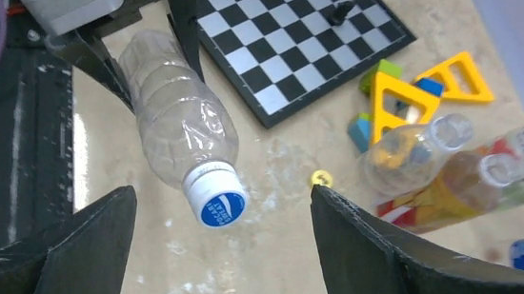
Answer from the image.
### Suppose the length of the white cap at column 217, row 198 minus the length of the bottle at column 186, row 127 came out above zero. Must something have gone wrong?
yes

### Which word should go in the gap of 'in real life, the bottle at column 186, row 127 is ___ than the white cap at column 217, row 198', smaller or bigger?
bigger

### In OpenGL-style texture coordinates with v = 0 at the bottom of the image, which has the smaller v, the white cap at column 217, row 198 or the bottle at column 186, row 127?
the white cap

